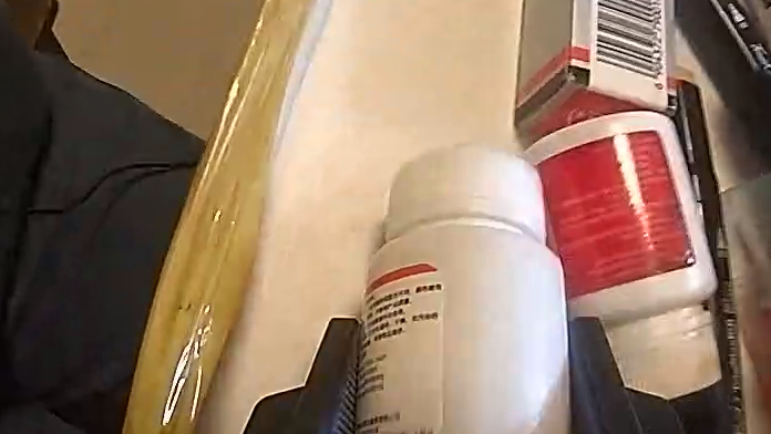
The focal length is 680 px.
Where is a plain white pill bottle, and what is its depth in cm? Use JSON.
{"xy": [462, 336], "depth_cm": 9.7}
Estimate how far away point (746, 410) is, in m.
0.150
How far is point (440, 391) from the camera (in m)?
0.092
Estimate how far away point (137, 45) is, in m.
0.899
